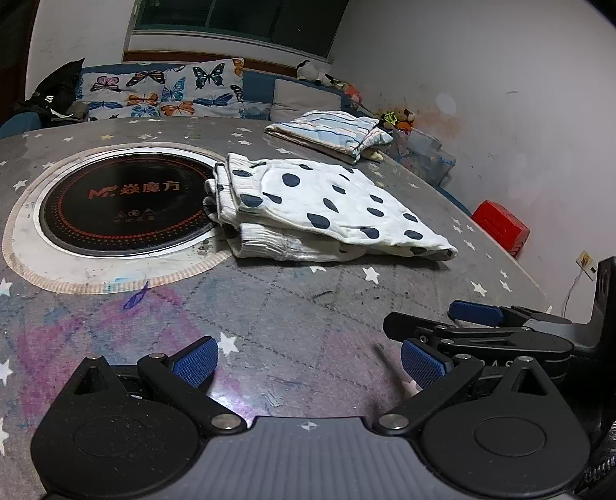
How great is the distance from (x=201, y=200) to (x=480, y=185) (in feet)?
5.96

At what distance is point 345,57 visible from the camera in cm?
231.2

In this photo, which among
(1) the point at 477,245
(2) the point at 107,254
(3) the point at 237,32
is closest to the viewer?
(2) the point at 107,254

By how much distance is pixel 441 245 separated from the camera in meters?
0.30

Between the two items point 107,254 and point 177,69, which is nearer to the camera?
point 107,254

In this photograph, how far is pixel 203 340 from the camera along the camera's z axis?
13.0 centimetres

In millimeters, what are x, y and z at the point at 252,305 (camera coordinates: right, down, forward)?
(-42, 25, 201)

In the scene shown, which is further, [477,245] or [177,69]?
[177,69]

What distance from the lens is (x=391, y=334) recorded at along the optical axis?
0.19m

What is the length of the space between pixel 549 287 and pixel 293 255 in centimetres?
172.7

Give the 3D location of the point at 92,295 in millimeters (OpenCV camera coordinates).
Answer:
(-153, 18, 158)

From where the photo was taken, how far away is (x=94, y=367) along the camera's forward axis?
7.5cm

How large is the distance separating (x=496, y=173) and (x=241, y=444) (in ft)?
6.32

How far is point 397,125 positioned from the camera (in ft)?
6.29

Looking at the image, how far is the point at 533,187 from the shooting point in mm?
1242

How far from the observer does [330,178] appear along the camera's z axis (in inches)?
13.10

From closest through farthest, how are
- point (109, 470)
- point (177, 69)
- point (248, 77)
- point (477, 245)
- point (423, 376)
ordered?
point (109, 470), point (423, 376), point (477, 245), point (177, 69), point (248, 77)

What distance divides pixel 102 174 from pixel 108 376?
322 mm

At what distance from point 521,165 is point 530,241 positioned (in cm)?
45.5

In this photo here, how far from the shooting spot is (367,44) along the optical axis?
6.693ft

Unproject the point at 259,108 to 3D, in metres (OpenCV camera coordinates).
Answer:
(-0.373, -1.188, 1.838)

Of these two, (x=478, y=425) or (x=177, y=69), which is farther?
(x=177, y=69)

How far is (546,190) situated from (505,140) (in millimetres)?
404
